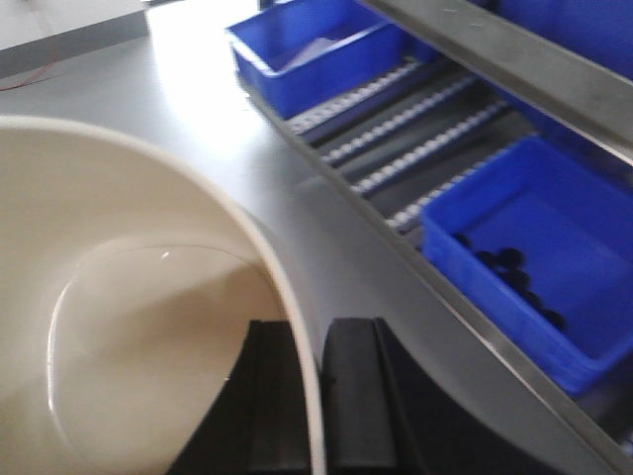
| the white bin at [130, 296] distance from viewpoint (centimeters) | 18 |
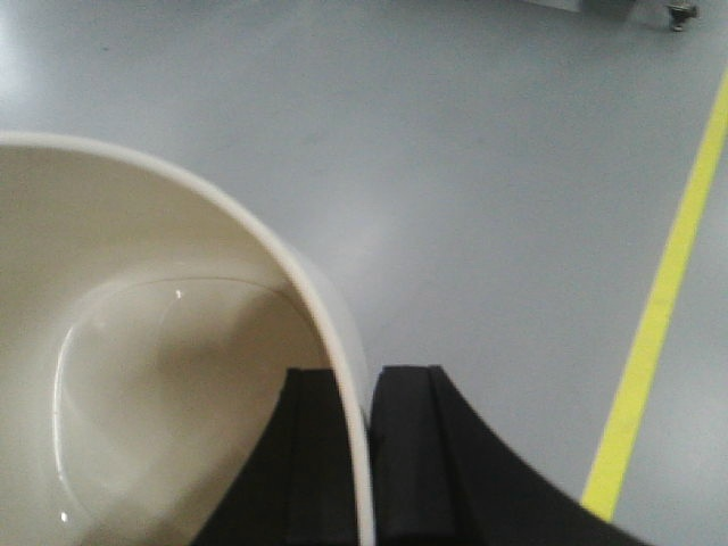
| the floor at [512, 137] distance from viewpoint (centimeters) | 168 |
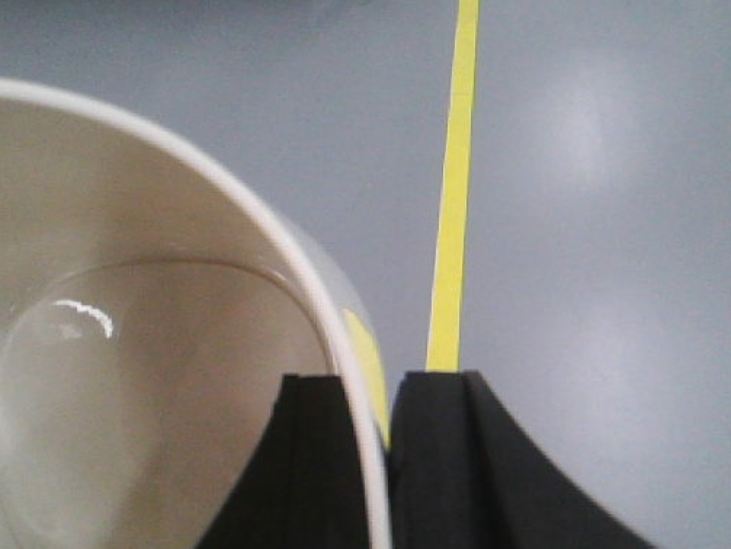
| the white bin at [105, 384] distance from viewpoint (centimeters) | 21 |
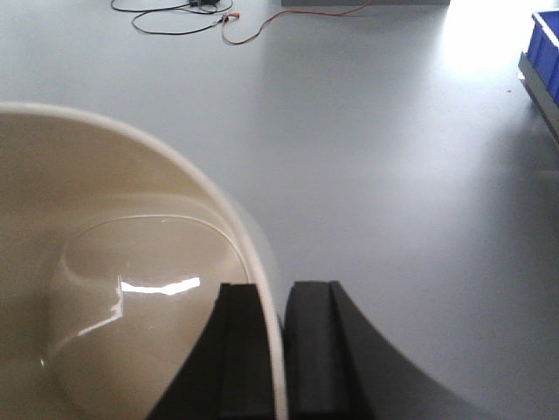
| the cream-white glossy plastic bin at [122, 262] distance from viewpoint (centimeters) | 19 |
